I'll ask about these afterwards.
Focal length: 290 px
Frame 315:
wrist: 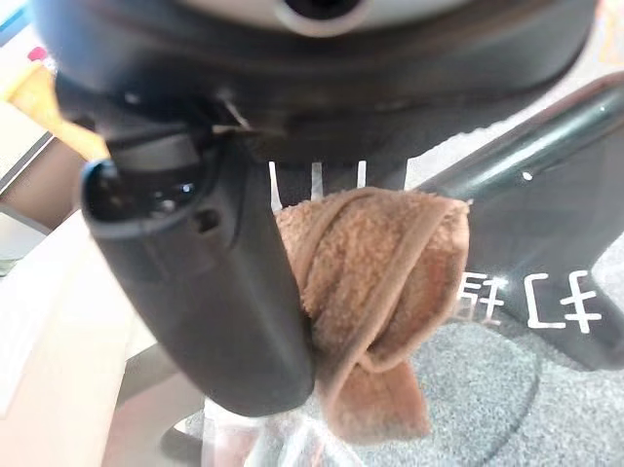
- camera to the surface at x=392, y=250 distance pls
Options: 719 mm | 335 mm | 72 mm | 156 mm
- 72 mm
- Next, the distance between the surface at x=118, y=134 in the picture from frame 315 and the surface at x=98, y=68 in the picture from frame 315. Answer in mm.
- 11 mm
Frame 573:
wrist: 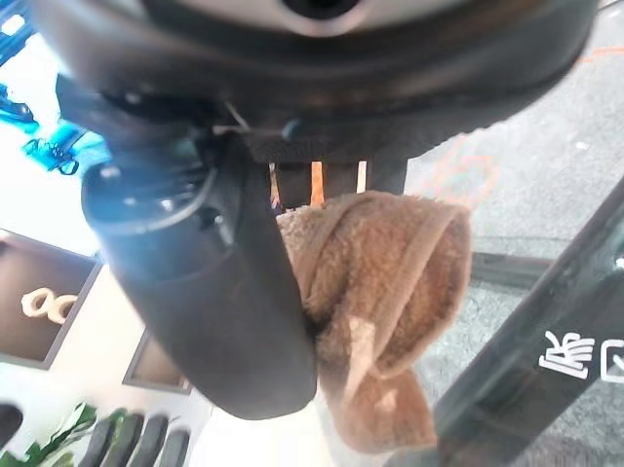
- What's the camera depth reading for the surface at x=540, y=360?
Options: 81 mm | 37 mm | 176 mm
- 176 mm
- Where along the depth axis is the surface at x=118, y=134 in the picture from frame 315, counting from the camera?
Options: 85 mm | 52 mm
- 52 mm
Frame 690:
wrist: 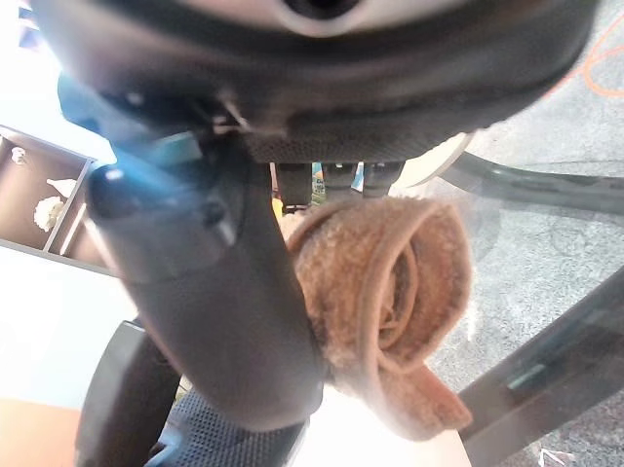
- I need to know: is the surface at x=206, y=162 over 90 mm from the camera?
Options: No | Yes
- No
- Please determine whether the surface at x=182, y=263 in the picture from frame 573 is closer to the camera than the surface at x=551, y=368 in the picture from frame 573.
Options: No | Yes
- Yes
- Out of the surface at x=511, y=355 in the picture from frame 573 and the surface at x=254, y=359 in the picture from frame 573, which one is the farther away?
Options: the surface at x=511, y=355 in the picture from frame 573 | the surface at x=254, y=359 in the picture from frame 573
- the surface at x=511, y=355 in the picture from frame 573
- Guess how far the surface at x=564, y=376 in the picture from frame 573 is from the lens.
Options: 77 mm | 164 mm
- 164 mm
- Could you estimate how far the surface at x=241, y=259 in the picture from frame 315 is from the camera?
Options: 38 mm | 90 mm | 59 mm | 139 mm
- 59 mm
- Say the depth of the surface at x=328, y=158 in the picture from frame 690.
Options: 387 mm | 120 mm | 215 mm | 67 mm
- 67 mm
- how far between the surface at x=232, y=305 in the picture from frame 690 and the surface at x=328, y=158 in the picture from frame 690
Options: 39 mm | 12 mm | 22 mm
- 39 mm
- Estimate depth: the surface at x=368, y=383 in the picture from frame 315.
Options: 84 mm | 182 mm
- 84 mm
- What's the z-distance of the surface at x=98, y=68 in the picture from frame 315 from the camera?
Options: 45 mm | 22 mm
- 45 mm
